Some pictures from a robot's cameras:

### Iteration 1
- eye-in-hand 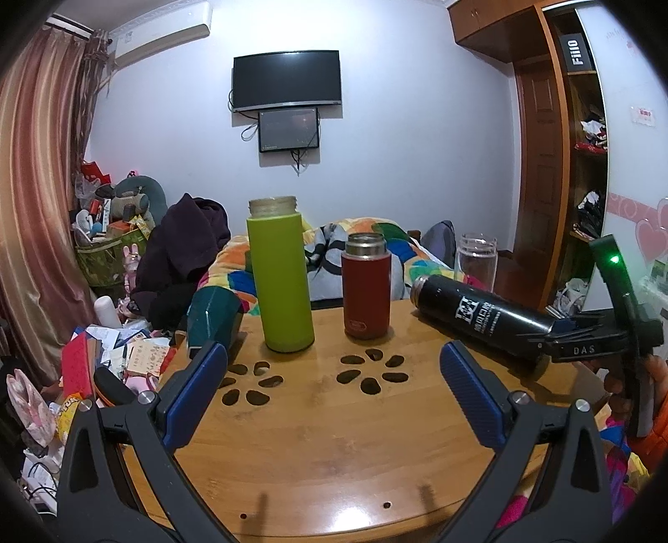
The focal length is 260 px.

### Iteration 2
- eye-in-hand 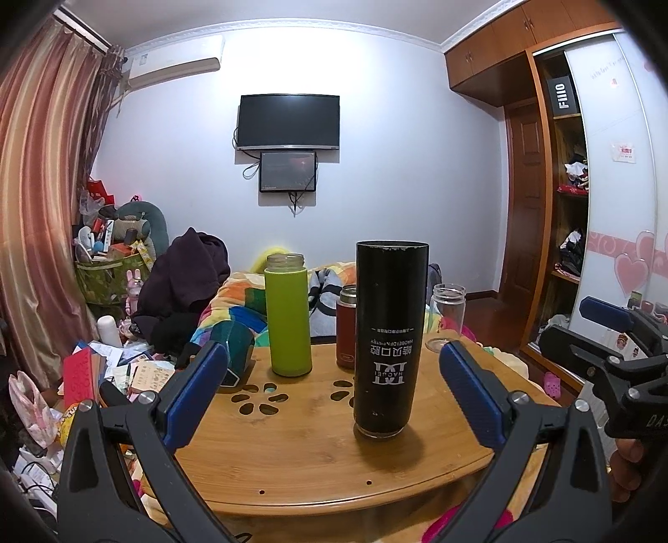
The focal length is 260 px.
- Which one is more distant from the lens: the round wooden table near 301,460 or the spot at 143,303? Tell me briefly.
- I think the spot at 143,303.
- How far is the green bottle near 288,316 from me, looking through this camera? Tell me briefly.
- It's about 35 cm away.
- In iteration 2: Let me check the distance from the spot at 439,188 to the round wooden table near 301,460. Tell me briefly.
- About 216 cm apart.
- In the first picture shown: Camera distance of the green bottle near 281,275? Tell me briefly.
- The depth is 27 cm.
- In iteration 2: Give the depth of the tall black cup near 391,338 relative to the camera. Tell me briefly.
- 20 cm or so.
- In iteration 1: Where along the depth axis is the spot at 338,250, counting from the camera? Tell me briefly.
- Its depth is about 65 cm.
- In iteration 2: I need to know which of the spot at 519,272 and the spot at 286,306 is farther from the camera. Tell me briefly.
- I think the spot at 519,272.
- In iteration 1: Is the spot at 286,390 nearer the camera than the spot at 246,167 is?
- Yes.
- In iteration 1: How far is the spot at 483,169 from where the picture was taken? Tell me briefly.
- Its depth is about 183 cm.
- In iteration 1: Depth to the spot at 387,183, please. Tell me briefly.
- The depth is 177 cm.
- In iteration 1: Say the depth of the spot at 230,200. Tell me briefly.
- The camera is 164 cm from the spot at 230,200.
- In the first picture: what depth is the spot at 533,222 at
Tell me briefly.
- About 180 cm from the camera.
